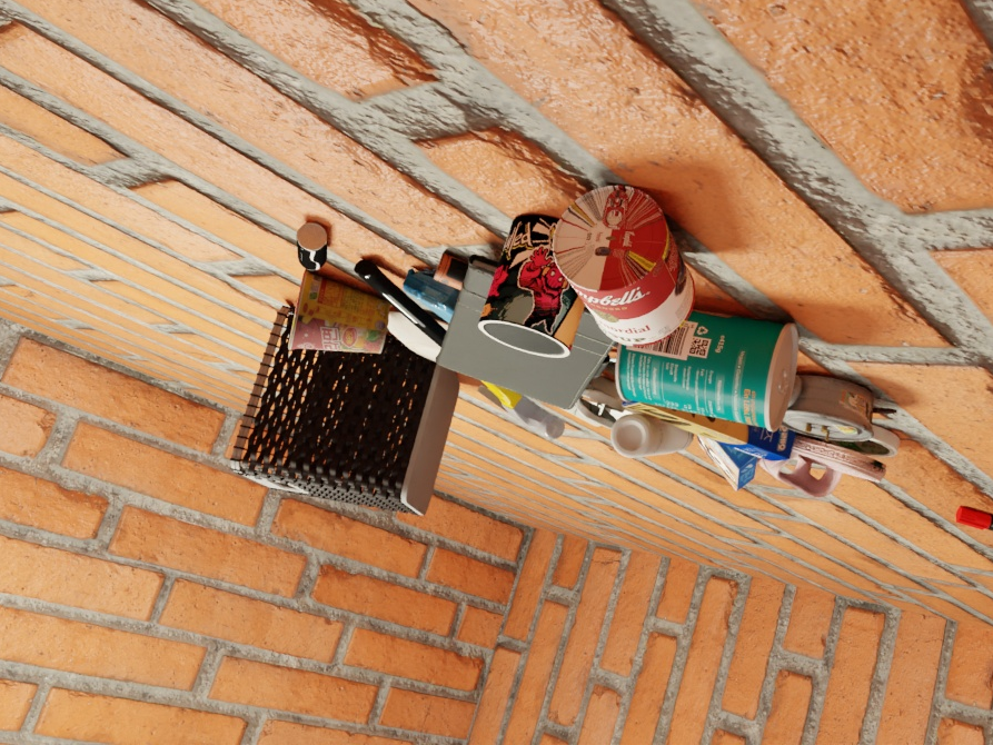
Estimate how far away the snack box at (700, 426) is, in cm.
121.3
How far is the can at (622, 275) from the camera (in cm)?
79.1
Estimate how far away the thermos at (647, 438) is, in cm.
131.1
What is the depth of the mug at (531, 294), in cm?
89.2
